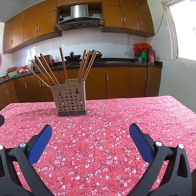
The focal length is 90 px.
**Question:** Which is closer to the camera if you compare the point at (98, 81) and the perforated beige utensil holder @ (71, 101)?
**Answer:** perforated beige utensil holder @ (71, 101)

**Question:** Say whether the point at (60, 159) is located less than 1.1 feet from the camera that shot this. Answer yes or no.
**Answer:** Yes

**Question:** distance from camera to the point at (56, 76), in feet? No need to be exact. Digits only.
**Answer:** 5

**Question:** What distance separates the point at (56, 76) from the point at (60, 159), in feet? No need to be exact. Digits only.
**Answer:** 5

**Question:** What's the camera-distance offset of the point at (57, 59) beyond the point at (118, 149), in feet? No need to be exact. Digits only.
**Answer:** 5

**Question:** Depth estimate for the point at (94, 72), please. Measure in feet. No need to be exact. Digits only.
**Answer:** 5

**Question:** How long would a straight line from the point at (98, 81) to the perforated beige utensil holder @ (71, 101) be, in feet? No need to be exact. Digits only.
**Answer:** 4

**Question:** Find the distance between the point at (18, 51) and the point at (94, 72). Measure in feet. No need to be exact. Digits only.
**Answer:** 7

